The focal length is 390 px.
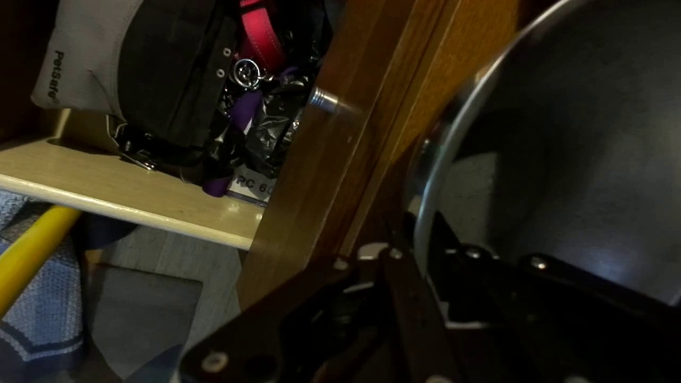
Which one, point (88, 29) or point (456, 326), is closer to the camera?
point (456, 326)

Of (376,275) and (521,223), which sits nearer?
(376,275)

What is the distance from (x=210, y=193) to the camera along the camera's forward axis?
1.459ft

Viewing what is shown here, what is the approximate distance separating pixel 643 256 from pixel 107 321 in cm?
144.3

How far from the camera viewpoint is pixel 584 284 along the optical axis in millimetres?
108

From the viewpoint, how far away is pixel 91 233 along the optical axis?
1150 mm

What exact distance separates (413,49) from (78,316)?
1.356m

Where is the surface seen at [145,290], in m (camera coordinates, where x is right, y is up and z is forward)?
(-0.642, -0.313, 1.269)

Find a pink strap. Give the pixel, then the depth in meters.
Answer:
[261, 37], 0.402 meters

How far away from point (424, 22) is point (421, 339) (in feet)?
0.588

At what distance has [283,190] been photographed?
309mm

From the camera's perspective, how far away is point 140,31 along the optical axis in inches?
13.72

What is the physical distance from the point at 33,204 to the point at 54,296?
36.0 cm

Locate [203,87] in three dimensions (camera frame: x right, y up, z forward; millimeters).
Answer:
(-150, 115, 419)

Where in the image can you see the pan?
(574, 133)

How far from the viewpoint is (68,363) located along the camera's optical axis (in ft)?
3.909

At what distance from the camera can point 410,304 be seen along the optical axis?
9.4cm

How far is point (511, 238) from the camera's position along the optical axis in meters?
0.248

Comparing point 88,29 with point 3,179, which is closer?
point 3,179
